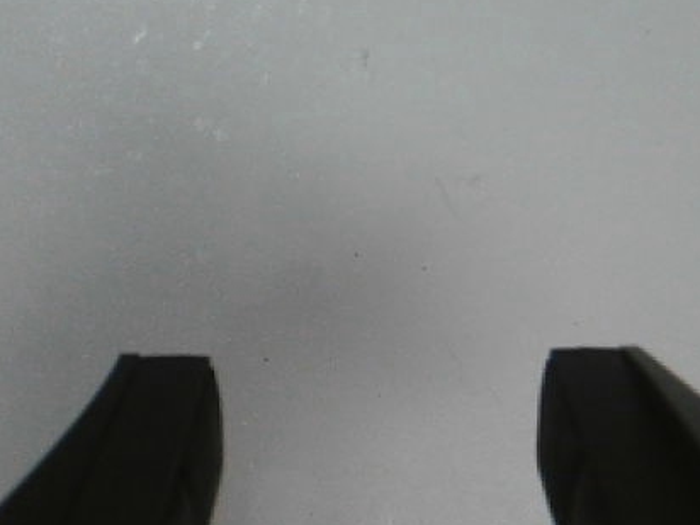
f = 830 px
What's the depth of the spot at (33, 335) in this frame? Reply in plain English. The spot at (33, 335) sits 296 mm from the camera.
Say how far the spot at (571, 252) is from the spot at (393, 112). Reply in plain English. The distance of the spot at (571, 252) from the spot at (393, 112) is about 83 mm.
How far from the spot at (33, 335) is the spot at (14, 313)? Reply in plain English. Measured point to point, the spot at (14, 313) and the spot at (33, 335) are 10 mm apart.
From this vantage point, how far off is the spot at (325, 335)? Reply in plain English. The distance between the lens and the spot at (325, 335) is 298 mm.
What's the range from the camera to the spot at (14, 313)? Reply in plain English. Along the camera's viewing axis, the spot at (14, 313) is 297 mm out.
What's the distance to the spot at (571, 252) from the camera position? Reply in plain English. The distance from the camera to the spot at (571, 252) is 303 mm.
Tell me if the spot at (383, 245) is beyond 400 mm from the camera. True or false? False.
